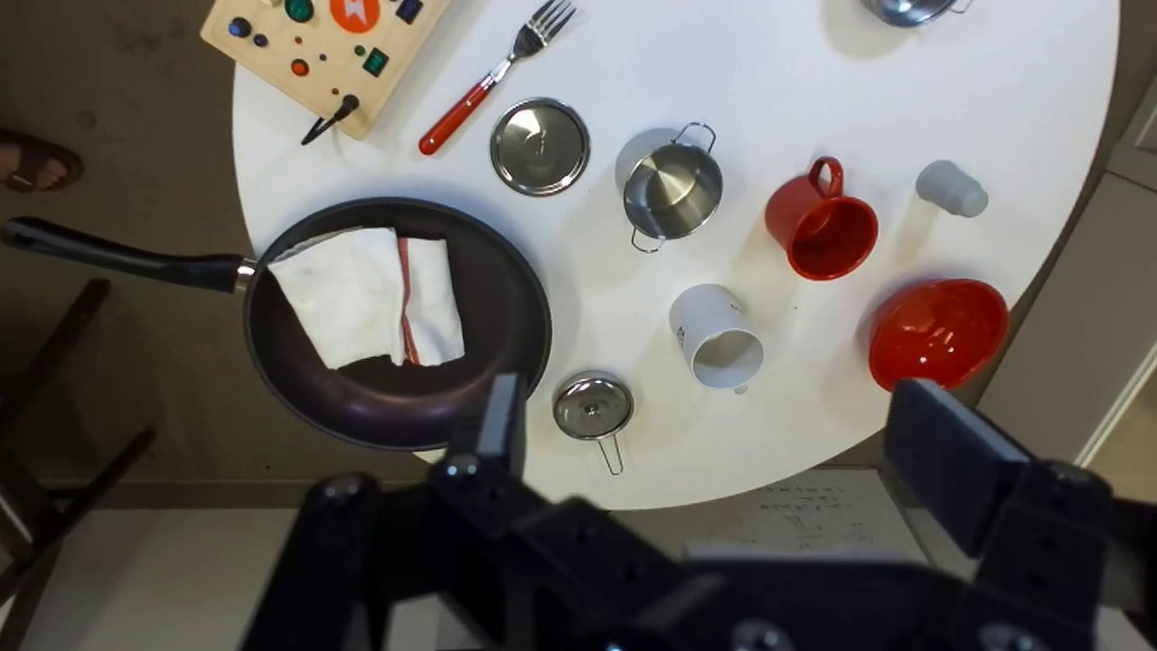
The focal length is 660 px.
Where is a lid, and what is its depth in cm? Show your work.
Pixel: (540, 141)
Edge pixels: (491, 146), (589, 146)
Size in pixels = 589 - 491 = 98 px
Real size ≈ 9.7 cm
Distance from the camera = focal length × real size / size in pixels = 660 × 9.7 / 98 = 65.3 cm
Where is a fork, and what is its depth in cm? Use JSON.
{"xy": [540, 28], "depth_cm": 59.7}
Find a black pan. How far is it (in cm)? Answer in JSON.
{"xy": [387, 405], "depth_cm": 78.5}
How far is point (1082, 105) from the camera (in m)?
0.69
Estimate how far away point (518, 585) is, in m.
0.10
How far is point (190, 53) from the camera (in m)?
1.21
